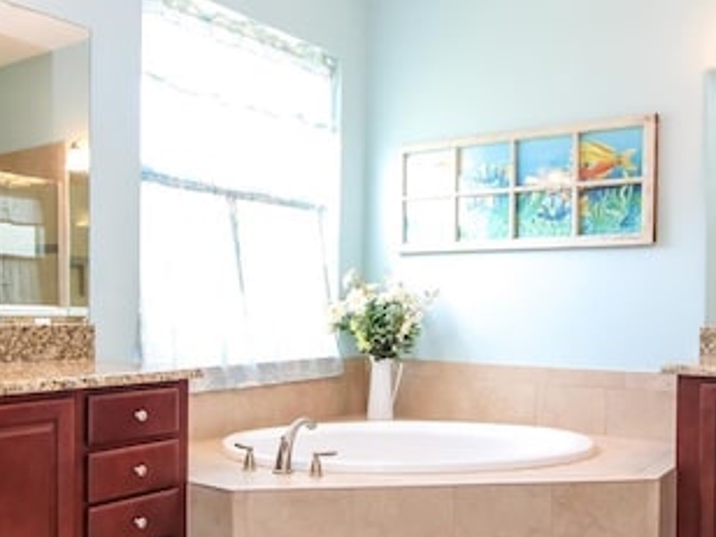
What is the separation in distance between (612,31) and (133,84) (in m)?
1.97

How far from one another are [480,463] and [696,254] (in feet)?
4.45

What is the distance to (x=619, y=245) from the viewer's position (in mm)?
3645

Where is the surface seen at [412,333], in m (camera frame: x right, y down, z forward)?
(0.25, 0.30, 3.99)

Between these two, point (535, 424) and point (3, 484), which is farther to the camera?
point (535, 424)

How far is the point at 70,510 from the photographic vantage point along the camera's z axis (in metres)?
2.31

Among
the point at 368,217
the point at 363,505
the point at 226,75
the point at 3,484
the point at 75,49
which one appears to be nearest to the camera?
the point at 3,484

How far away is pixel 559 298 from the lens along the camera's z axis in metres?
3.79

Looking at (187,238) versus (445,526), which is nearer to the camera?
(445,526)

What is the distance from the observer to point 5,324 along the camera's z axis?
2.79 metres

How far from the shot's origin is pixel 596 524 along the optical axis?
271 cm

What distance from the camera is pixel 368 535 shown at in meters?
2.59

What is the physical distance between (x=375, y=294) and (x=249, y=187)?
2.58 feet

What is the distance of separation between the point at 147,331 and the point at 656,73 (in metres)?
2.28

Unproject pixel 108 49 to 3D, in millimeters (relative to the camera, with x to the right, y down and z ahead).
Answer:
(-894, -775, 3210)

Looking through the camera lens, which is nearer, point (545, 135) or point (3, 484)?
point (3, 484)

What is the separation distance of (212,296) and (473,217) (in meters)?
1.28

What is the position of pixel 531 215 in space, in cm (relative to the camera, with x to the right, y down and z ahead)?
(77, -23, 389)

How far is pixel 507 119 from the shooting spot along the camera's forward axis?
13.1 feet

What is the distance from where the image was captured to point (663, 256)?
3551 mm

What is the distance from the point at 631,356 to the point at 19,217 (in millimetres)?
2416

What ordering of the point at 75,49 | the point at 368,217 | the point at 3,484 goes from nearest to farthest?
the point at 3,484 → the point at 75,49 → the point at 368,217

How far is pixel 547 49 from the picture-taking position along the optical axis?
3.91 metres
